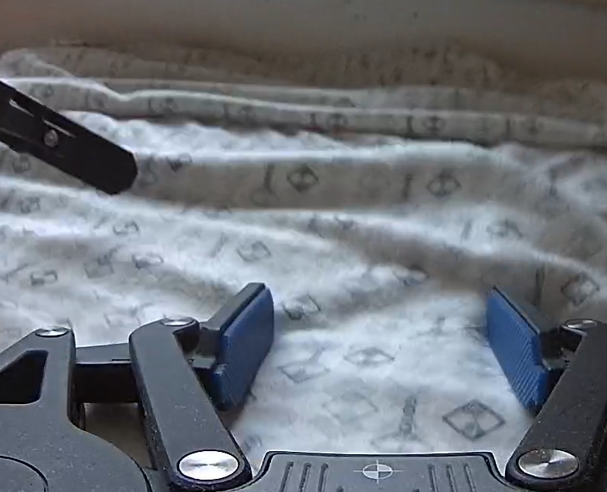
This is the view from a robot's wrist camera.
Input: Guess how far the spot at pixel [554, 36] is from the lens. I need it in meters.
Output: Its depth is about 0.386 meters.
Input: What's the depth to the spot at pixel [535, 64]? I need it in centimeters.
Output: Estimated at 40.3 centimeters.
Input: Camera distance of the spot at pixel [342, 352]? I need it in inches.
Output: Looks like 5.7 inches.
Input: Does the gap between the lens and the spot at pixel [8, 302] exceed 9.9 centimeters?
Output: yep
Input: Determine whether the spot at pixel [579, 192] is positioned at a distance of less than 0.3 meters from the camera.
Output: yep
